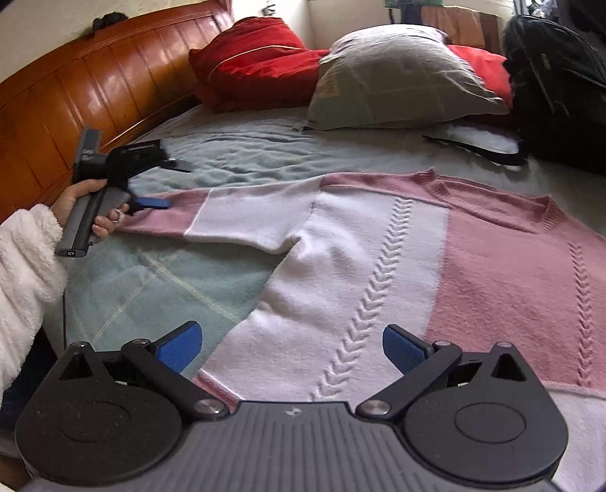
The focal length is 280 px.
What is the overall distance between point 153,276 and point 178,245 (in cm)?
5.8

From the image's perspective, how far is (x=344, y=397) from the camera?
0.622 ft

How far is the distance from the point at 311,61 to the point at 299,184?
0.689 metres

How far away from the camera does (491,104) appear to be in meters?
0.393

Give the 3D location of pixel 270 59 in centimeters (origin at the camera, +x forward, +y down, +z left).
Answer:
(81.0, -71.1, 8.3)

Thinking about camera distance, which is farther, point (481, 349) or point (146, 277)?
point (146, 277)

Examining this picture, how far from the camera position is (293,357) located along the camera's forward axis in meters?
0.222

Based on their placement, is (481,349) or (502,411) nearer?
(502,411)

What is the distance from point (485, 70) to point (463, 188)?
0.560 meters

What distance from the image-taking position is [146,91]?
35.67 inches

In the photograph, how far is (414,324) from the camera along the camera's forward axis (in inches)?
8.58

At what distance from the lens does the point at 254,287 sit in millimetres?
288

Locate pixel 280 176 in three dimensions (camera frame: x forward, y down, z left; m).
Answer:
(0.449, -0.138, 0.023)

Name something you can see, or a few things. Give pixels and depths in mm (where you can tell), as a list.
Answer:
- black backpack [557,91]
- red pillow [258,64]: 765 mm
- glossy curved wooden headboard [83,95]: 688 mm
- bed [159,273]: 331 mm

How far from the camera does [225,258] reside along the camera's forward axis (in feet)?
1.069

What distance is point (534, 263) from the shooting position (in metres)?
0.222

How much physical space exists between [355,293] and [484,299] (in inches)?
4.91

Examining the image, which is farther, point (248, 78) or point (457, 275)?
point (248, 78)
